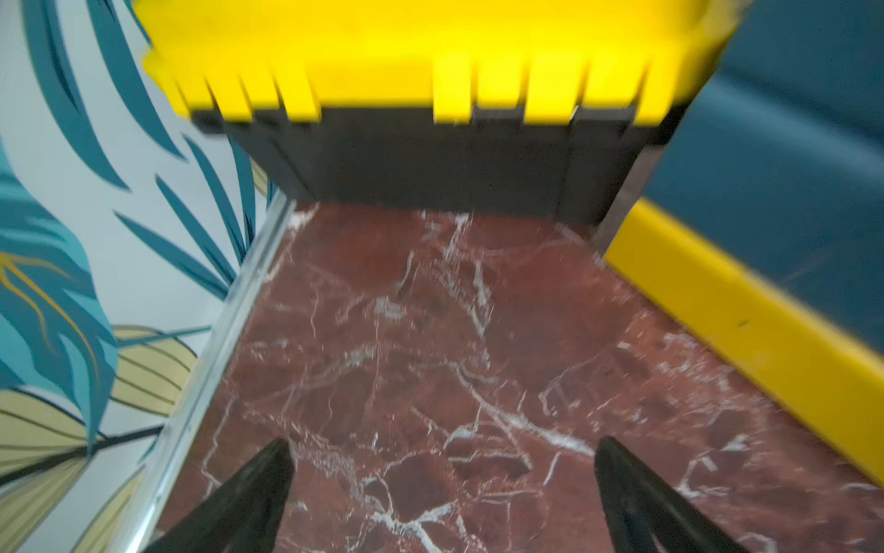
Gripper-frame vertical error to the yellow-and-black toolbox at <429, 71>? 4.1 in up
Determine if the end effector, advanced 12 in along its pointing direction, would still be short of the yellow-and-black toolbox at <429, 71>. Return a boolean. false
